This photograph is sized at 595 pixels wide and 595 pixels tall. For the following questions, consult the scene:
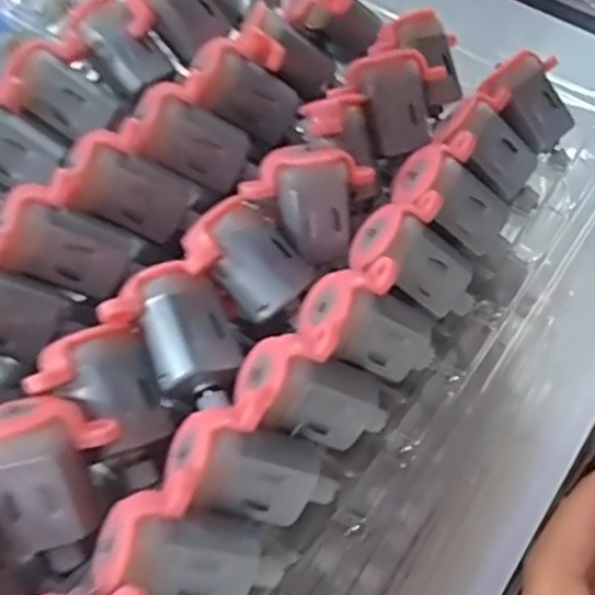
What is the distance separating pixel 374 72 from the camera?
7.87 inches

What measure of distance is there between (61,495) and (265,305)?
2.33 inches

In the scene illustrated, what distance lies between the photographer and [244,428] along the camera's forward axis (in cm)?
14.1

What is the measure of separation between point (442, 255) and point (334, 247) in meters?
0.028

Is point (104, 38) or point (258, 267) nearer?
point (258, 267)

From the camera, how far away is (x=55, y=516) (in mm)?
141

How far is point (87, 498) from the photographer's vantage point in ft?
0.473

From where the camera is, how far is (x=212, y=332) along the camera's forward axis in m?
0.164

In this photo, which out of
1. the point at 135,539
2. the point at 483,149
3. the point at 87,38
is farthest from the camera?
the point at 87,38

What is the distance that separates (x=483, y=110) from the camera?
195mm

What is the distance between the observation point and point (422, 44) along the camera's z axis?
8.39 inches

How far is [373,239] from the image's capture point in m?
0.175

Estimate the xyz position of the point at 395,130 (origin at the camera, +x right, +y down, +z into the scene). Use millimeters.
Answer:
(28, -46, 204)

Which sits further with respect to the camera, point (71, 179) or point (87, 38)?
point (87, 38)

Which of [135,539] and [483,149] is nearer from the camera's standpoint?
[135,539]

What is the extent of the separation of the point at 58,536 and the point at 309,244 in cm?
8.7

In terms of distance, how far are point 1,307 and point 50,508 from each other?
5.0cm

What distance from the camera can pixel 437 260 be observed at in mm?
174

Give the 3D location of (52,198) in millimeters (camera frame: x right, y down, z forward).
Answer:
(-55, -22, 177)

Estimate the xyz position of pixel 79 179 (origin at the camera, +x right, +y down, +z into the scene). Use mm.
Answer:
(-50, -27, 179)

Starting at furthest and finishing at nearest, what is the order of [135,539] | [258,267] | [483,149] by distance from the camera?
[483,149]
[258,267]
[135,539]

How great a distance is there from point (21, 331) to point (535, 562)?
14.0 centimetres

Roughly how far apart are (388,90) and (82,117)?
84mm
